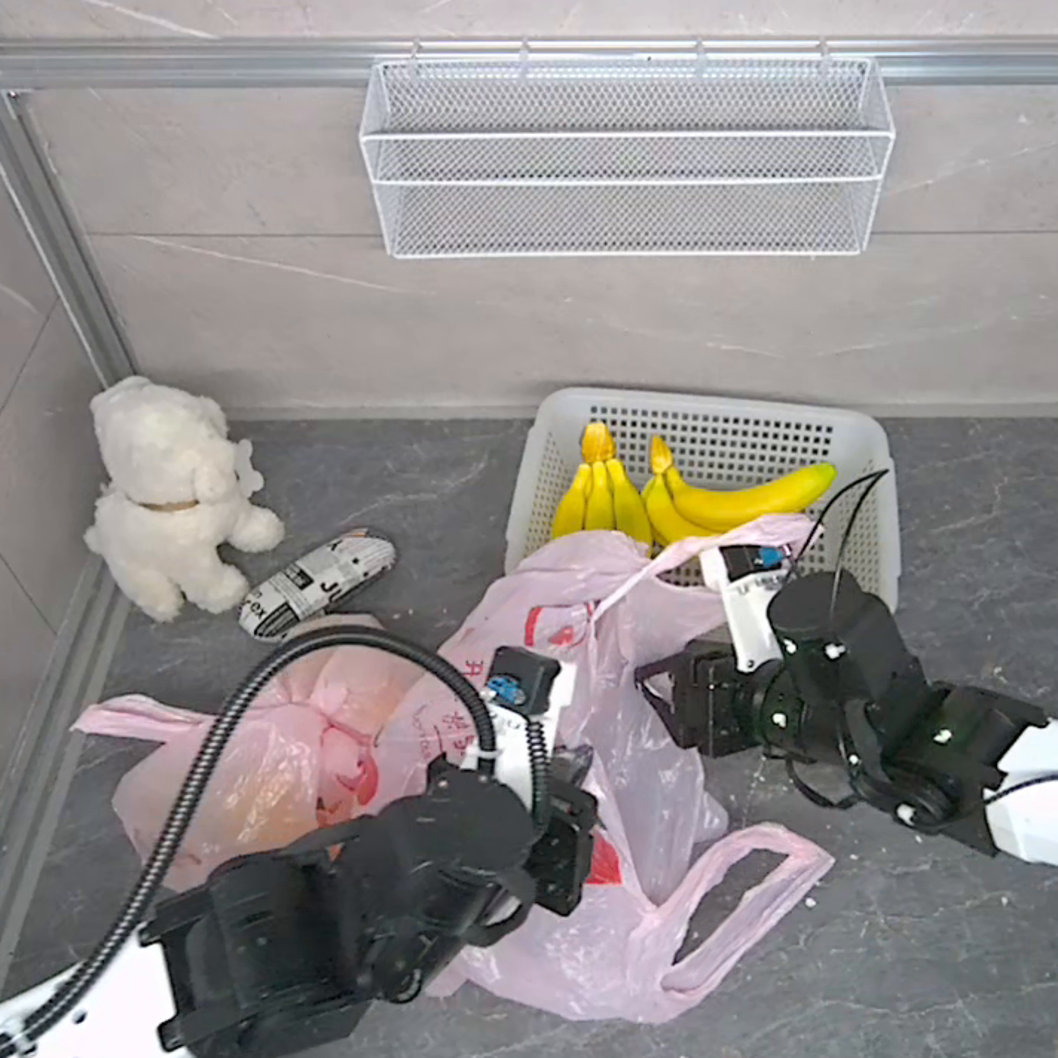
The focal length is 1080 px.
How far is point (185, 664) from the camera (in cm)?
103.3
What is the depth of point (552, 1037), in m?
0.823
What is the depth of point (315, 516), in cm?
115.2
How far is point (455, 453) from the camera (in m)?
1.195
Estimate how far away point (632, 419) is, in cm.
111.6
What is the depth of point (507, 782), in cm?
51.8
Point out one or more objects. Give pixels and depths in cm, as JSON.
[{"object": "white teddy bear", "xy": [176, 520], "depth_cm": 99.4}]
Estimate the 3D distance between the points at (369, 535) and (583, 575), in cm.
38.7
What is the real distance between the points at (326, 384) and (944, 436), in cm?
70.9
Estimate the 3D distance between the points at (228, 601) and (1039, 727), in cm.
76.2
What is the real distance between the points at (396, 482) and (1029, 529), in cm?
67.2
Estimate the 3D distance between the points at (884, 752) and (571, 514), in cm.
49.8
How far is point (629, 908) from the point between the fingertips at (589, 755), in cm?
11.7
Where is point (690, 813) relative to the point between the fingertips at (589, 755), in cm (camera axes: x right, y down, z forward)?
7.2, 6.2, 8.9
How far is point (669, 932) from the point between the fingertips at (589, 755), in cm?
13.4
